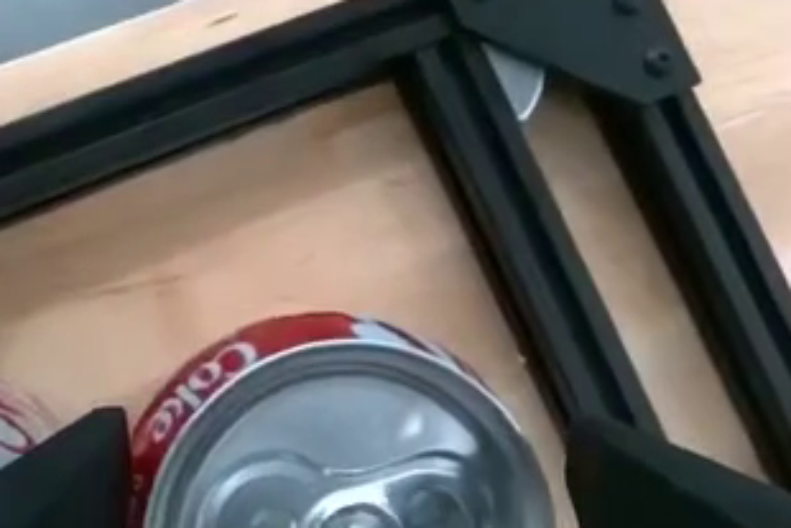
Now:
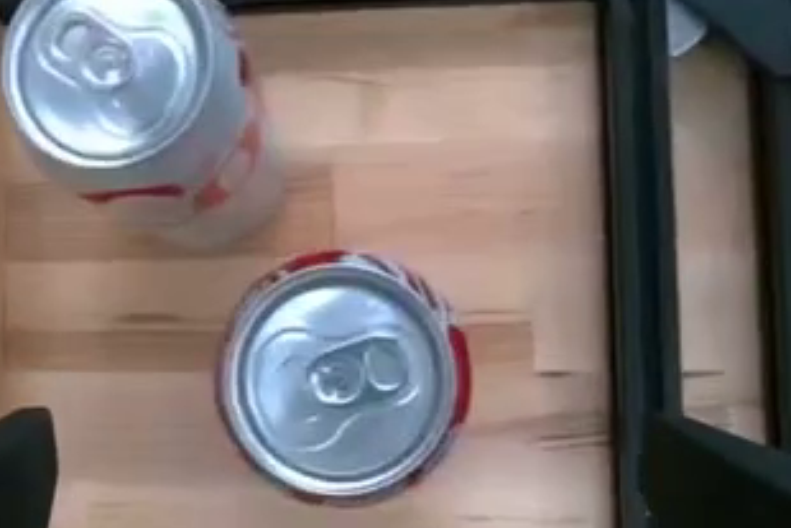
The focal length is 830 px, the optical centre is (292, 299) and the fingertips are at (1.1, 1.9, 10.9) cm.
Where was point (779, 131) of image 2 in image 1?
[664, 160]
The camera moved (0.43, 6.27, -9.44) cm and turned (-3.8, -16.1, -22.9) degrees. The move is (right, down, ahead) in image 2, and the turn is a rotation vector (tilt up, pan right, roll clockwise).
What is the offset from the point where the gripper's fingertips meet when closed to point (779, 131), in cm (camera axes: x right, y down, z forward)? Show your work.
In image 1: (664, 160)
Lens distortion: small
Corrected for the turn = (664, 160) rotated by (3.8, 16.1, 22.9) degrees = (1038, 313)
Parallax in x = 1038 - 779 = 259 px
Pixels from centre = 1038 - 292 = 746 px
Depth = (focal length × move right - pixels from centre × move ahead) / parallax = (830 × 0.43 - 746 × (-9.44)) / 259 = (356.9 - (-7042.24)) / 259 = 7399.14 / 259 = 28.6 cm
Right of the camera ≈ 17.0 cm
Down from the camera ≈ -5.9 cm
From the fingertips = (right, down, depth) - fingertips = (17.0, -5.9, 28.6) - (1.1, 1.9, 10.9) = (15.9, -7.8, 17.7) cm
Between the fingers? no
